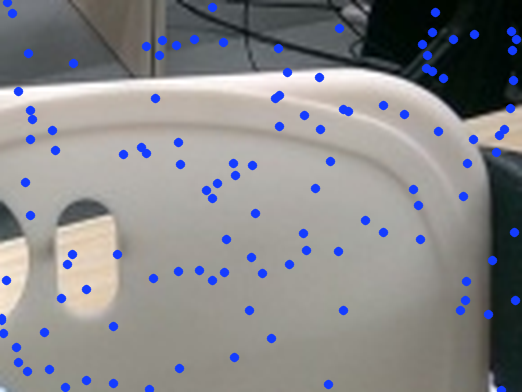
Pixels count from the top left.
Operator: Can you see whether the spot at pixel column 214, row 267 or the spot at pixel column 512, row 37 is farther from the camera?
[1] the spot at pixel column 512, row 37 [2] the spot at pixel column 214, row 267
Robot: [1] the spot at pixel column 512, row 37
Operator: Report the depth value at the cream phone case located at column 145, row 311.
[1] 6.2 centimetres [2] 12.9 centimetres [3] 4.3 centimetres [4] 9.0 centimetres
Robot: [4] 9.0 centimetres
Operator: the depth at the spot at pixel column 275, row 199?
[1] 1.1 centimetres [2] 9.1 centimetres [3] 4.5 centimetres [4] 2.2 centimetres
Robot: [2] 9.1 centimetres
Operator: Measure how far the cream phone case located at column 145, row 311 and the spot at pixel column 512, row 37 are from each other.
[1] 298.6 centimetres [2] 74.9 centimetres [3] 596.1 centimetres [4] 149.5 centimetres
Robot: [4] 149.5 centimetres
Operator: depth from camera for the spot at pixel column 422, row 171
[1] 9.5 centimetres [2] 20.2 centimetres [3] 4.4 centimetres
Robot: [1] 9.5 centimetres
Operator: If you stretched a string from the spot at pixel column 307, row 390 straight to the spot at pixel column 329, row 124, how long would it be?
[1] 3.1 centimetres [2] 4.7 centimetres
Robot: [1] 3.1 centimetres
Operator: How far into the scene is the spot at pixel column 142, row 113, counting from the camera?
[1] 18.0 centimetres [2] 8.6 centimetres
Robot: [2] 8.6 centimetres
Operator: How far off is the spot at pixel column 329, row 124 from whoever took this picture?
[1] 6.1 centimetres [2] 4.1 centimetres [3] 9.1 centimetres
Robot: [3] 9.1 centimetres
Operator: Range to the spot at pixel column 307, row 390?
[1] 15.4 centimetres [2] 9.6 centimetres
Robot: [2] 9.6 centimetres
